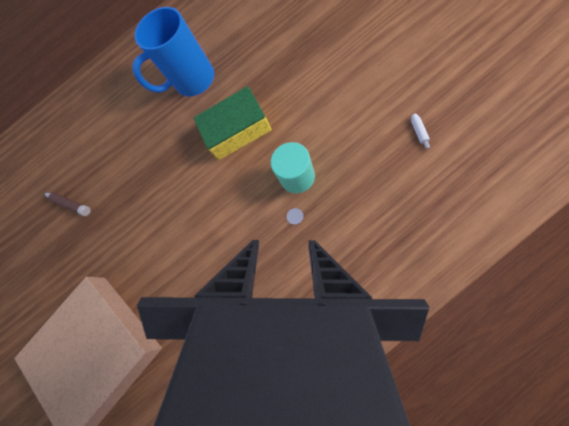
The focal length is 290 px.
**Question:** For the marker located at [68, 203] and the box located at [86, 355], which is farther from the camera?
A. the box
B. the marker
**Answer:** B.

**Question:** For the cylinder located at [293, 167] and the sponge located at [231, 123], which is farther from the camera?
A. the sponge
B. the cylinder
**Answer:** A.

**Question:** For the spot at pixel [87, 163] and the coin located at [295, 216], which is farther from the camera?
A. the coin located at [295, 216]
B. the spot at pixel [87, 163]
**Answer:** B.

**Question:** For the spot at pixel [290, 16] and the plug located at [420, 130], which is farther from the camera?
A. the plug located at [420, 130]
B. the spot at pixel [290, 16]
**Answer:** B.

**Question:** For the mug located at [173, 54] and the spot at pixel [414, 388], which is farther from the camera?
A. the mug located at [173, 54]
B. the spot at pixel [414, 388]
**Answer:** B.

